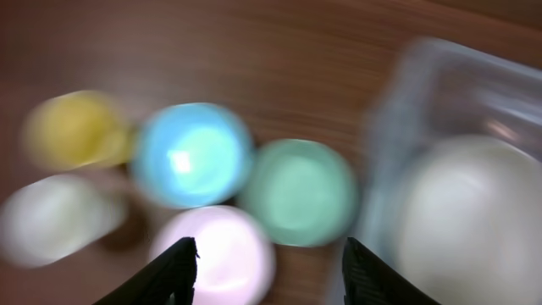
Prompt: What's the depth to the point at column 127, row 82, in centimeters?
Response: 37.1 centimeters.

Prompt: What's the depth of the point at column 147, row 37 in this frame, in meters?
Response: 0.382 meters.

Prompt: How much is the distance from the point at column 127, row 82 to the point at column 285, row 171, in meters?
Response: 0.245 meters.

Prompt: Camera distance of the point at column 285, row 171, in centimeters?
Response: 35.7 centimeters.

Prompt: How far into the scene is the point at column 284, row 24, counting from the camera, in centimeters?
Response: 39.3 centimeters.

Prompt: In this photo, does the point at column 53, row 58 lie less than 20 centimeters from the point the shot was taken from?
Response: No.

